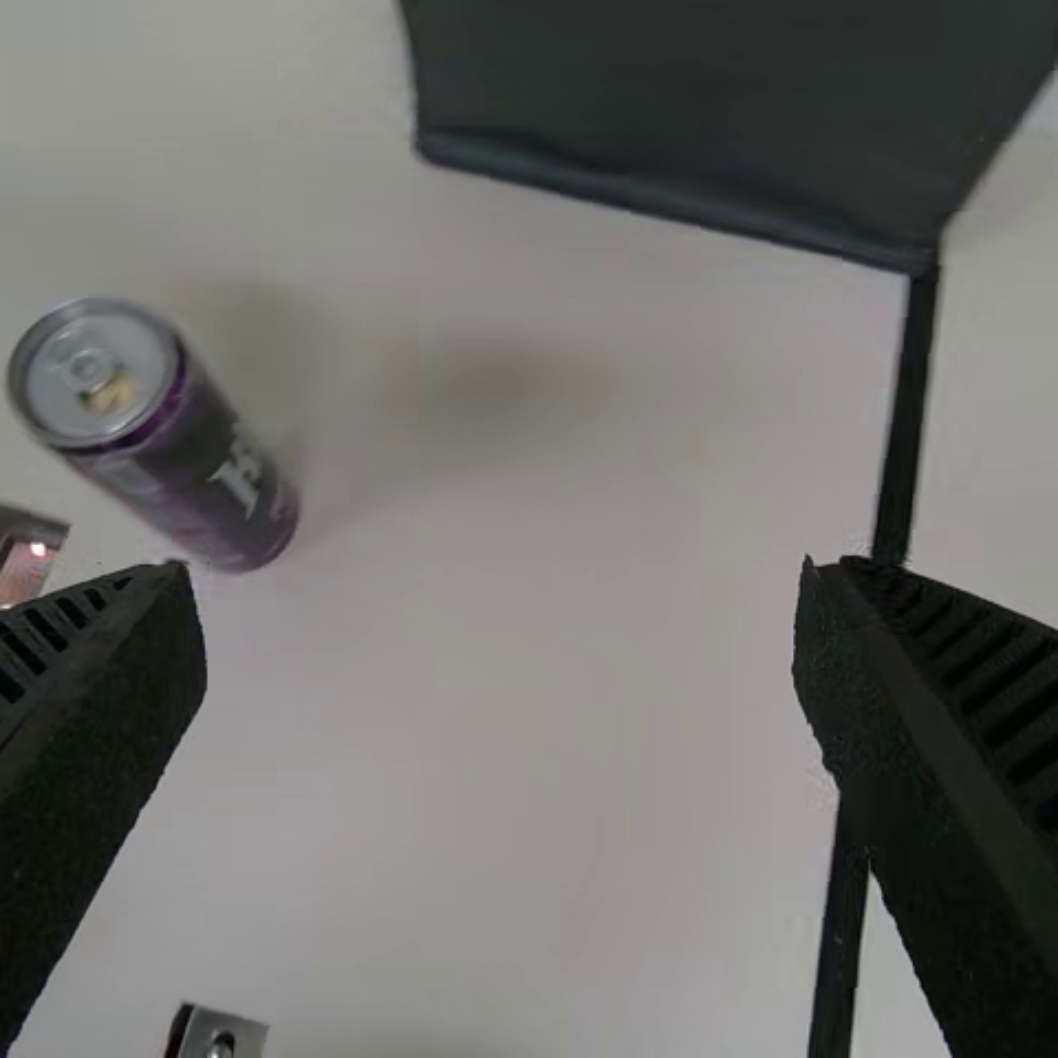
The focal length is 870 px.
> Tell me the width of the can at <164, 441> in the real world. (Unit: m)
0.055
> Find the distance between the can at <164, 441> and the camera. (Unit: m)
0.291
